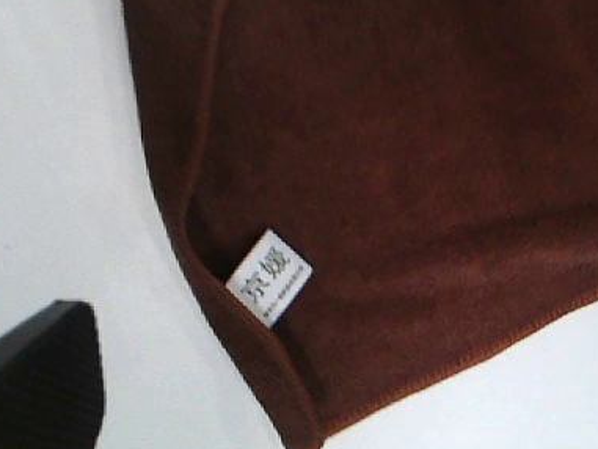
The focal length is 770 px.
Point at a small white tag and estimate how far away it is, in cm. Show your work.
Location: (270, 278)
Endpoints: (246, 307), (291, 250)
Apparent size = sqrt((291 - 246)**2 + (307 - 250)**2) = 73 px
Actual size ~ 2.9 cm
Distance from the camera = focal length * actual size / apparent size = 770 * 2.9 / 73 = 30.6 cm
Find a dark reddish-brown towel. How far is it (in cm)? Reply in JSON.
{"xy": [507, 58], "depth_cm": 33.7}
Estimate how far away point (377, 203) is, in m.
0.334
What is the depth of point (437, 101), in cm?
33.4
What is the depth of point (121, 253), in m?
0.323
